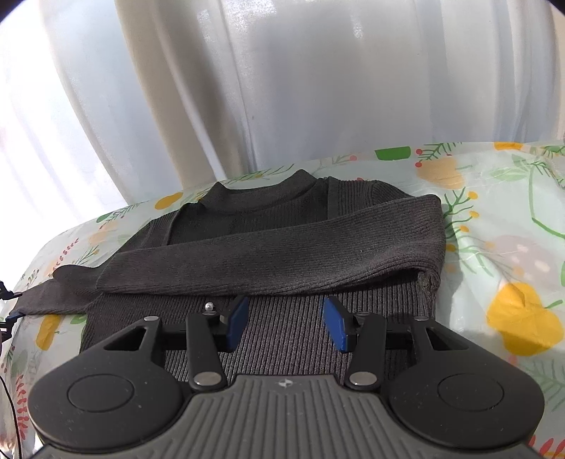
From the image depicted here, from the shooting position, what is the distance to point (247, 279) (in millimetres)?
231

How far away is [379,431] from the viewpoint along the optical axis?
0.129ft

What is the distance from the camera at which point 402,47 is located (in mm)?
309

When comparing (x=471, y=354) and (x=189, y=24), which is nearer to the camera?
(x=471, y=354)

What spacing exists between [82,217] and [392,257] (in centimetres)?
71.1

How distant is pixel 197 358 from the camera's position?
0.065 metres

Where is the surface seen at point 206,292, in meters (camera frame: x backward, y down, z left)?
(-0.234, 0.049, 0.073)

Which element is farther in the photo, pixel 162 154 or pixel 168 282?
pixel 162 154

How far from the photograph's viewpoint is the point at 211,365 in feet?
0.205

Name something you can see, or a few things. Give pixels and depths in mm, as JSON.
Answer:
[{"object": "pale mint cloth", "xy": [494, 226], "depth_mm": 216}]

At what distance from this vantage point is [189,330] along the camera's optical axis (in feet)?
0.266

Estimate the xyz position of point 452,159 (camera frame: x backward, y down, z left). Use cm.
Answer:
(-31.2, -11.5, -24.0)

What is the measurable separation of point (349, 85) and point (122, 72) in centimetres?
39.6

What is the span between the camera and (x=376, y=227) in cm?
23.0

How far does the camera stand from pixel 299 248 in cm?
24.5

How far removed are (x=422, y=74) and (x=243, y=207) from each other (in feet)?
1.215

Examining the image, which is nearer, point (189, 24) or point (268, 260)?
point (268, 260)

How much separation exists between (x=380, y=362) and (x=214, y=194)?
0.352 metres
